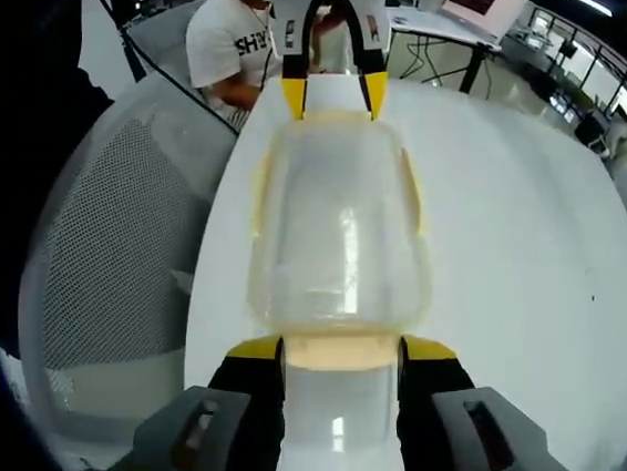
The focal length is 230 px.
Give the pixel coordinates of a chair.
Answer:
(106,243)

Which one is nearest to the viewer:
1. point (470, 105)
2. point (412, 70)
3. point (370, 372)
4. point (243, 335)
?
point (370, 372)

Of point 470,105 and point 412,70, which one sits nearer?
point 470,105

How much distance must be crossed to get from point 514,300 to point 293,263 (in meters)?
0.256

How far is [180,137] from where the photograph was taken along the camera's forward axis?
25.0cm

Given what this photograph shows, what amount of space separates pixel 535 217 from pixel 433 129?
22.4 centimetres

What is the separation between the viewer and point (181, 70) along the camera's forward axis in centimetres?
54.7

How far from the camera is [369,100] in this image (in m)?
0.179

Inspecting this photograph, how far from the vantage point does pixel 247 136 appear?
0.332 m

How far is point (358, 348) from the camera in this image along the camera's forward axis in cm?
11.3

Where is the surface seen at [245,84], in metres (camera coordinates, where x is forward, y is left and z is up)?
(0.549, 0.205, 0.425)

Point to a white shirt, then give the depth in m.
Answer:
[234,49], 0.446 m

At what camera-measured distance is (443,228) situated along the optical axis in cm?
24.1

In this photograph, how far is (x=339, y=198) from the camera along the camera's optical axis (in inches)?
8.84

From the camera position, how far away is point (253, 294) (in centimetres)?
22.1

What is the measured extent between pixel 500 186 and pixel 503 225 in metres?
0.073

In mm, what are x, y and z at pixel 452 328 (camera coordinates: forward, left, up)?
(191, -136, -94)

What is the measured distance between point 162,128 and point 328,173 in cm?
21.4

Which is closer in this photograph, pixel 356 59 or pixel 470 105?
pixel 356 59
